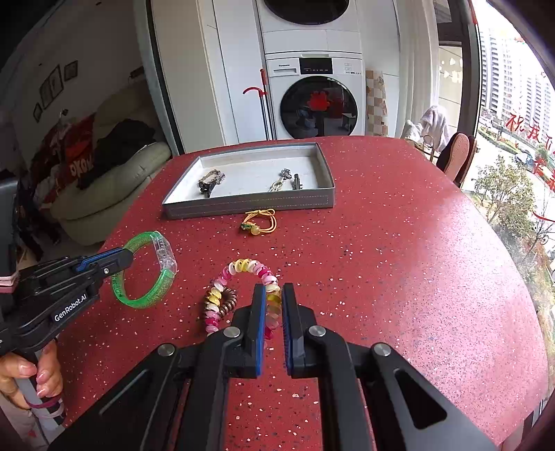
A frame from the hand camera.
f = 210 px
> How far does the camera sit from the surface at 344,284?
about 22.6 cm
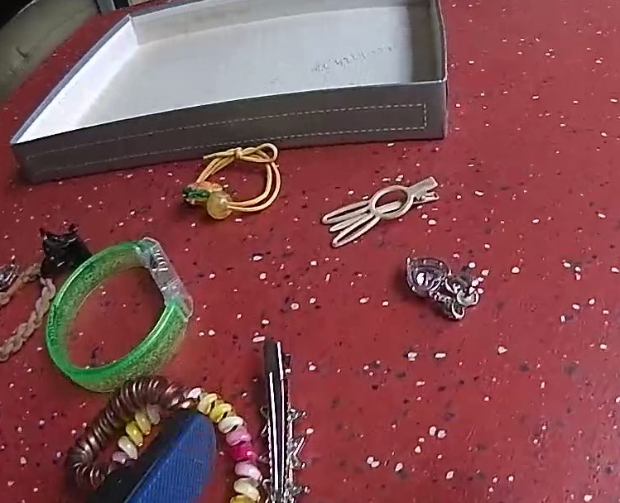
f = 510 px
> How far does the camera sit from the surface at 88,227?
about 28.3 cm
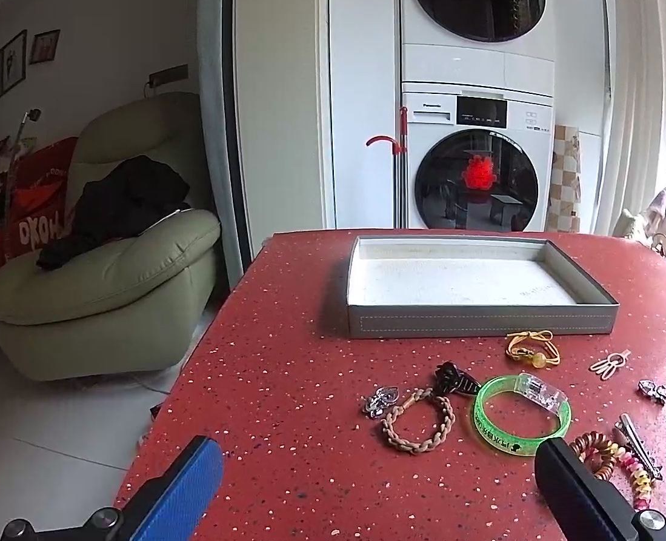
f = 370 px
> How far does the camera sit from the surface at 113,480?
about 78.4 cm
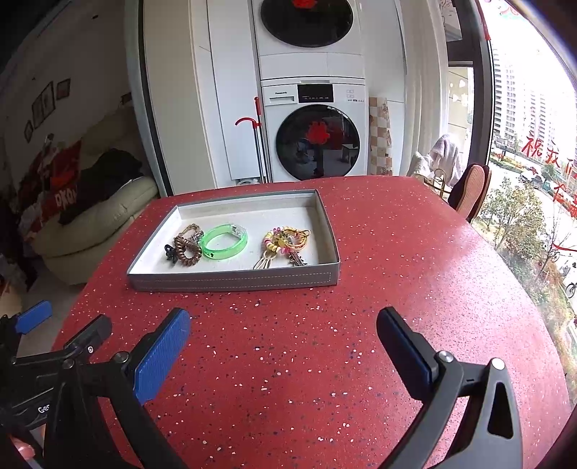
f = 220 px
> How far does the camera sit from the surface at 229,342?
about 21.3 cm
